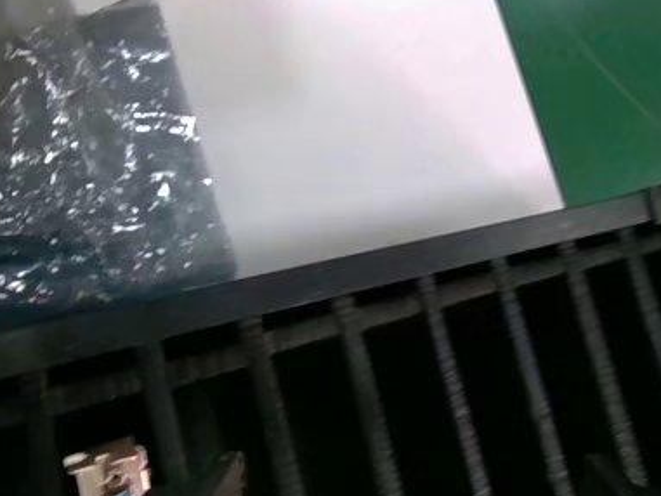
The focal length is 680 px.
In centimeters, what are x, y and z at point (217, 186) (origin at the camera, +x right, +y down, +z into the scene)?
(-6.6, -3.7, 40.7)

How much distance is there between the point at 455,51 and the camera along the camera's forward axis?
1.565 ft

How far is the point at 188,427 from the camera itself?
10.51 inches

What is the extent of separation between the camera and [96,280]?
33.2cm

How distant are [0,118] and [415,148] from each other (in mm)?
249

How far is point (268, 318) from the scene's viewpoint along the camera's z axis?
27.5 centimetres

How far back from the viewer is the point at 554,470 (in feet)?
0.990

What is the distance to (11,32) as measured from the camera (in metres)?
0.330

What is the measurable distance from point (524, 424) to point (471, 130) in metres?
0.231

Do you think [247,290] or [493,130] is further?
[493,130]

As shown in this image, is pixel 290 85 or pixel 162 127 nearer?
pixel 162 127

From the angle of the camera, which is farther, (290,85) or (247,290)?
(290,85)

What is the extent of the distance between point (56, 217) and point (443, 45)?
290 mm

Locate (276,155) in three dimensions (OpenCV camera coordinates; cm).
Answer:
(-3.3, -5.8, 42.1)

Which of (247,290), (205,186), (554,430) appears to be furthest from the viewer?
(205,186)

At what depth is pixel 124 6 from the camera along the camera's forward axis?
0.374m

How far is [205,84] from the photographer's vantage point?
414 millimetres

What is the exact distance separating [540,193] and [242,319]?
304 millimetres

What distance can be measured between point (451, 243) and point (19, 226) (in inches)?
7.49

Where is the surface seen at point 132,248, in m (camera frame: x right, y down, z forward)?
(-0.095, 0.000, 0.336)

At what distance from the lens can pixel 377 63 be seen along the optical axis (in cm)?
45.5

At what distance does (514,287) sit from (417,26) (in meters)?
0.235

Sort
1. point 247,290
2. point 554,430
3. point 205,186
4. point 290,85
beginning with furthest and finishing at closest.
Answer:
1. point 290,85
2. point 205,186
3. point 554,430
4. point 247,290
